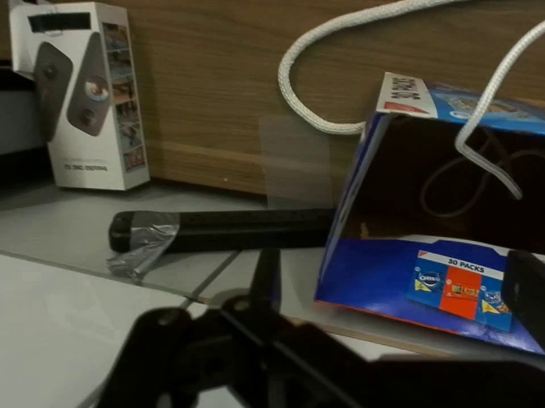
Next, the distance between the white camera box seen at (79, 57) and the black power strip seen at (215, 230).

290 mm

